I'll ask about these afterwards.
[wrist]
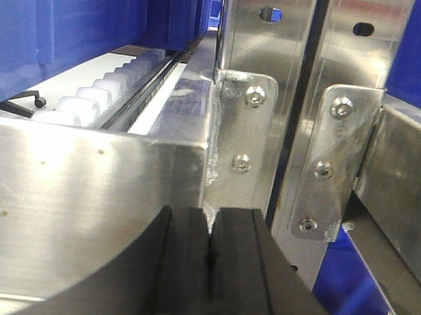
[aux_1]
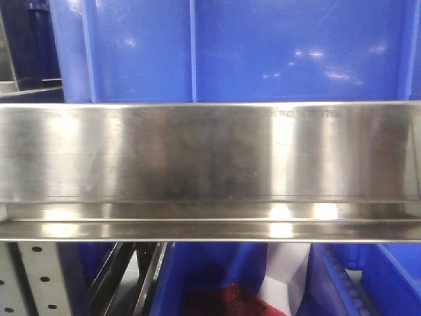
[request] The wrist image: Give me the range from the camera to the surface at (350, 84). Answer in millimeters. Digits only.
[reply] 231
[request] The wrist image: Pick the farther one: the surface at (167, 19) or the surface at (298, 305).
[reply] surface at (167, 19)
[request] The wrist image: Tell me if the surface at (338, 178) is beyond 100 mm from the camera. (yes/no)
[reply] Yes
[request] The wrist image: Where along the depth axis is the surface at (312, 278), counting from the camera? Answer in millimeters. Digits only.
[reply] 359
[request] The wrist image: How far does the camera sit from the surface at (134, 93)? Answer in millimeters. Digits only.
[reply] 424
